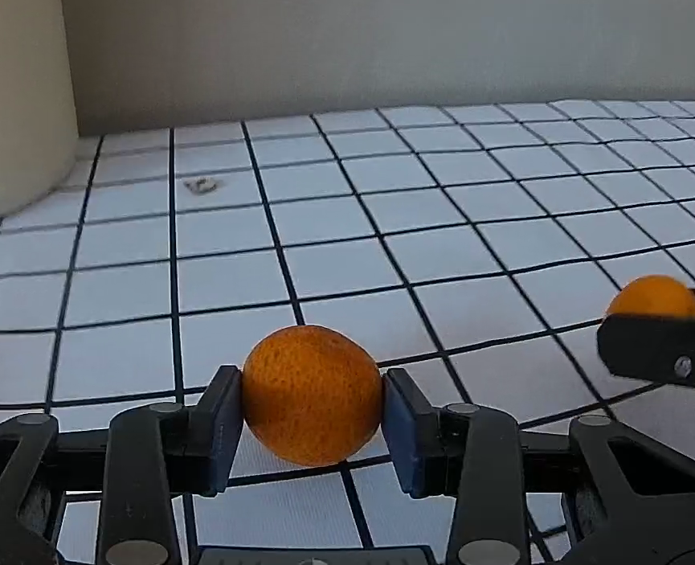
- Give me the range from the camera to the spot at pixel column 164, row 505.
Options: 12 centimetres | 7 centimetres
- 7 centimetres
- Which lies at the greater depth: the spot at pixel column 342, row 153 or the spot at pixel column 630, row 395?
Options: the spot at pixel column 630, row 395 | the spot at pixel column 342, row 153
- the spot at pixel column 342, row 153
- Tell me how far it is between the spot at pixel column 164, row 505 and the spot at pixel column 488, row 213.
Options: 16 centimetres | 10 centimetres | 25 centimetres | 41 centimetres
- 25 centimetres
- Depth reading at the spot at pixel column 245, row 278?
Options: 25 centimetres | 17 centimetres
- 25 centimetres
